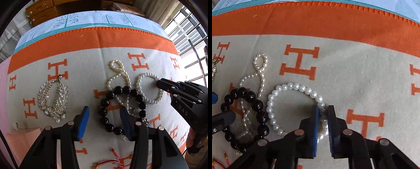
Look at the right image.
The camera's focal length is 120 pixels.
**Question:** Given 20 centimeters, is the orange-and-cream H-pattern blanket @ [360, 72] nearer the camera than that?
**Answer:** yep

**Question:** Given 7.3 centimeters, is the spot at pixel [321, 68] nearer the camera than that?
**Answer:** nope

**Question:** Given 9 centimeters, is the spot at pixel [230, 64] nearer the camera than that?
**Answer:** nope

